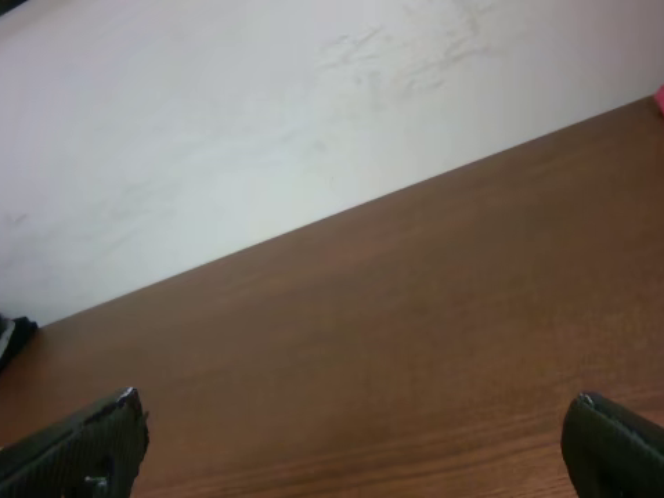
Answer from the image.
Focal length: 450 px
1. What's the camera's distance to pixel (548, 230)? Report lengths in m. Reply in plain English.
The z-distance from the camera to pixel (548, 230) is 0.40 meters.
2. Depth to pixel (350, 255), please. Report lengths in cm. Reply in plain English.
Looking through the camera, pixel (350, 255) is about 52 centimeters away.
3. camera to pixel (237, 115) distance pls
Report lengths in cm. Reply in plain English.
Along the camera's viewing axis, pixel (237, 115) is 58 centimeters out.
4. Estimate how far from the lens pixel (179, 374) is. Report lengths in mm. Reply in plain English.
Measured from the camera, pixel (179, 374) is 467 millimeters away.
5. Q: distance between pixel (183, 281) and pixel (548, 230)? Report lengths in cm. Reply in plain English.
Measured point to point, pixel (183, 281) and pixel (548, 230) are 50 centimeters apart.
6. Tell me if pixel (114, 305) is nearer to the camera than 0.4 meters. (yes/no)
No.
